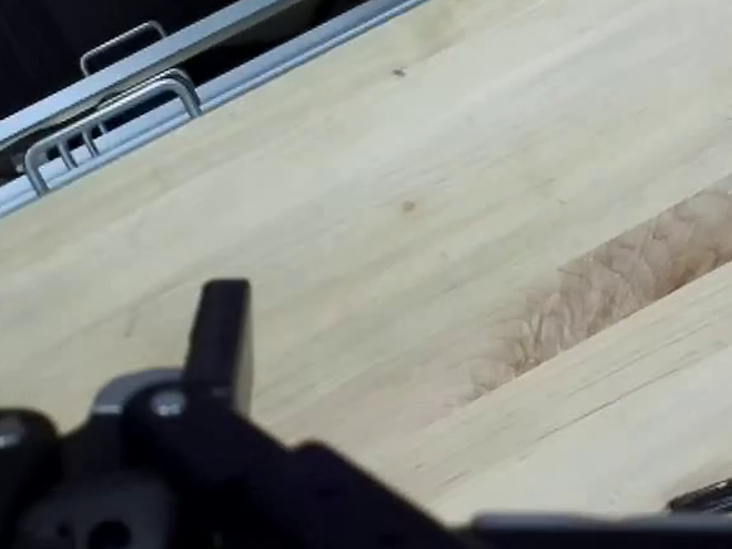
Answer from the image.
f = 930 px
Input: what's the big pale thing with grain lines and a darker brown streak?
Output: it's a wooden surface, probably a tabletop.
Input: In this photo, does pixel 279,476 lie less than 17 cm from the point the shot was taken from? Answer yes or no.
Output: Yes
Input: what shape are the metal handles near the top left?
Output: like a squared-off u with rounded corners
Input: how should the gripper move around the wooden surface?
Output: keep the finger from pressing or dragging on the wood so it doesn't get scratched.
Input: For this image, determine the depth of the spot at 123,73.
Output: The spot at 123,73 lies at roughly 99.7 cm from the camera.
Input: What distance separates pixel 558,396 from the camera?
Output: The distance from the camera to pixel 558,396 is 49.5 cm.
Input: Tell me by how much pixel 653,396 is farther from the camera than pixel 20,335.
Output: The depth of pixel 653,396 exceeds that of pixel 20,335 by 6.8 cm.
